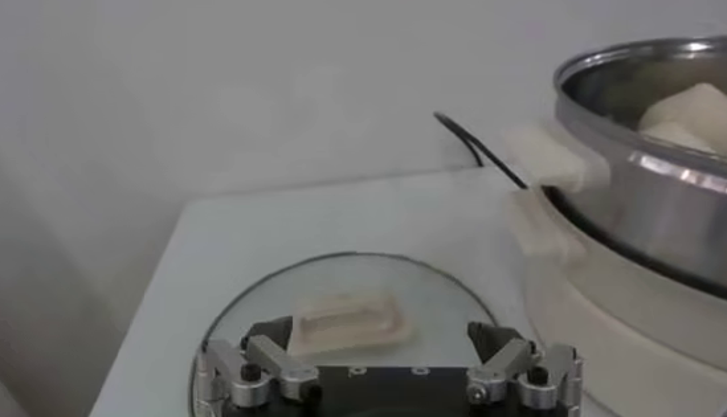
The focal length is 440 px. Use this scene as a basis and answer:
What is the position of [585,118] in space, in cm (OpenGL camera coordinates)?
(13.5, 5.5, -26.7)

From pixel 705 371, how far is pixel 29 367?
0.959 m

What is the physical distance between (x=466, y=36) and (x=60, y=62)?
49.8 cm

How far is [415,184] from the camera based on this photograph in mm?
621

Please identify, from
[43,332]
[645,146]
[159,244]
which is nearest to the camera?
[645,146]

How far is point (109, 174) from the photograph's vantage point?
1.949ft

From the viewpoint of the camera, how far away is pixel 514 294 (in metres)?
0.432

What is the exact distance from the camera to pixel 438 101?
1.958 ft

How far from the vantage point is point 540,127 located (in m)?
0.309

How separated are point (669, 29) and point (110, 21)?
2.319ft

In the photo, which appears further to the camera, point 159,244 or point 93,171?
point 159,244

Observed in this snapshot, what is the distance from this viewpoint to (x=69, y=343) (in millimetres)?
733

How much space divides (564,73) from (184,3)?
0.419m

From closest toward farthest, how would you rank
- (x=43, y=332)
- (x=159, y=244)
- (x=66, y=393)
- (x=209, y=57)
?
(x=209, y=57)
(x=159, y=244)
(x=43, y=332)
(x=66, y=393)

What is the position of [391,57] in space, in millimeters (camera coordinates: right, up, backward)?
(35, 192, -562)

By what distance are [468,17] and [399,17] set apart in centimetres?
8.7

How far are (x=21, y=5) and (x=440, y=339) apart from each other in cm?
57.7

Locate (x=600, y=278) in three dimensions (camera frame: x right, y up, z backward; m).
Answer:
(0.158, -0.047, -0.289)

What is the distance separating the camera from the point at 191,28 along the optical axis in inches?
20.43

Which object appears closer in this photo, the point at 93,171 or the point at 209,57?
the point at 209,57

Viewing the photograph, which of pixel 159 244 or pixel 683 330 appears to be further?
pixel 159 244

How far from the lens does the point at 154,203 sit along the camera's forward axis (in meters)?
0.624

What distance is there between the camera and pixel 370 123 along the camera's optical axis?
0.602 metres
